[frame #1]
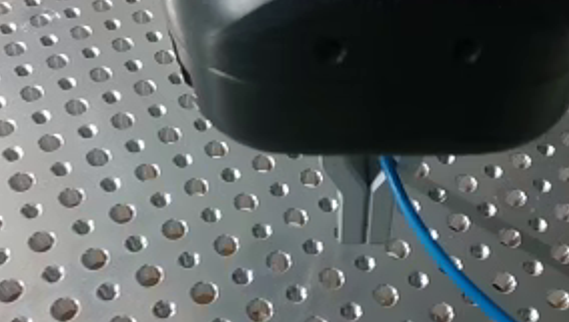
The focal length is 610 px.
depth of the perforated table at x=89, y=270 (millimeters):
213
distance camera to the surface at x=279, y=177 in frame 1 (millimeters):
241
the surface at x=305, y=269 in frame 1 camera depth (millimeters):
217
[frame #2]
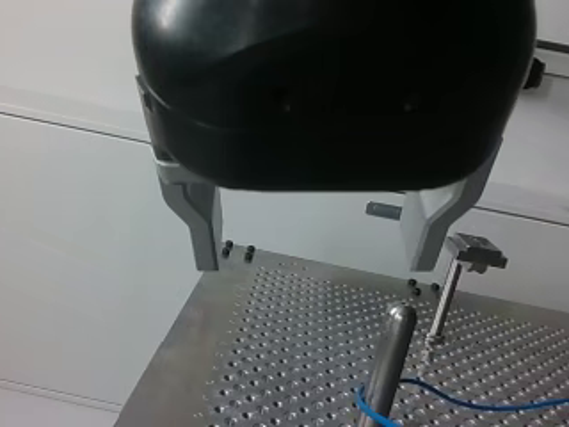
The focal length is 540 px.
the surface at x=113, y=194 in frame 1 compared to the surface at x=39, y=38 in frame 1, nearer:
surface at x=113, y=194 in frame 1
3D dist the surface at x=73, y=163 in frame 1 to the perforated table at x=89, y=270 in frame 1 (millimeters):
48
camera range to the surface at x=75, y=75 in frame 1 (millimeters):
268
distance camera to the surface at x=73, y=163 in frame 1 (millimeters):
240
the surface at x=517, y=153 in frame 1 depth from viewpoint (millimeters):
254
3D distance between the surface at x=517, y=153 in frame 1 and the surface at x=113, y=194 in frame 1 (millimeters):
165
